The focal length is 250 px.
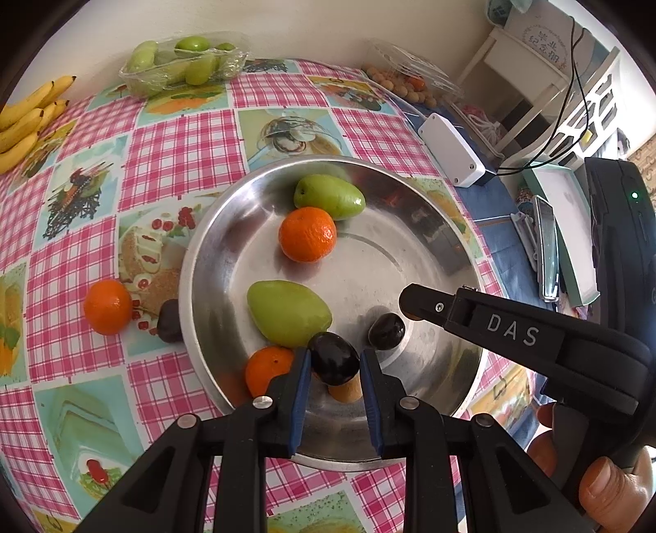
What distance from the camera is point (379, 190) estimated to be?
0.216 metres

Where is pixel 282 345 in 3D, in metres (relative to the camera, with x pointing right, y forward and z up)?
(-0.029, 0.143, -0.033)

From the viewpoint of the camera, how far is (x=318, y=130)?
248mm

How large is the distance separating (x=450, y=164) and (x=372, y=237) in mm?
193

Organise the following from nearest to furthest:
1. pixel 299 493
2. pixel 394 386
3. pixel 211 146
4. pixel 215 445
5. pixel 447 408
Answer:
pixel 215 445
pixel 394 386
pixel 299 493
pixel 447 408
pixel 211 146

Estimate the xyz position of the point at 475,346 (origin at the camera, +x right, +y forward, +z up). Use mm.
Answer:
(120, 184, -48)

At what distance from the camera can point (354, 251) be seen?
0.683 ft

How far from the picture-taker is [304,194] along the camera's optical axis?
180 mm

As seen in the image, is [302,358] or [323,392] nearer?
[302,358]

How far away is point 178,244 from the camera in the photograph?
0.163 metres

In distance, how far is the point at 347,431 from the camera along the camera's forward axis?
0.497ft

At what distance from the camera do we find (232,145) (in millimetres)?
207

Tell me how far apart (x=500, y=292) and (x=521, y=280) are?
7.4 cm

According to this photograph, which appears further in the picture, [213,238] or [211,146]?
[211,146]

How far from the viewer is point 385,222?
0.746 feet

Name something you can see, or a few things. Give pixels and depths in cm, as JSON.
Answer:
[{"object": "dark fruit", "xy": [169, 320], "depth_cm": 12.9}, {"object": "small tan fruit", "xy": [346, 391], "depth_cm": 14.9}, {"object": "dark plum", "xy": [332, 358], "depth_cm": 11.7}, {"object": "checked cloth", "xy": [180, 140], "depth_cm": 19.0}, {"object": "orange", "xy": [307, 234], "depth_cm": 16.1}, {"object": "green fruit", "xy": [329, 197], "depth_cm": 17.9}]

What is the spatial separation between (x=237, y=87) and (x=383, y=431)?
15.33 inches
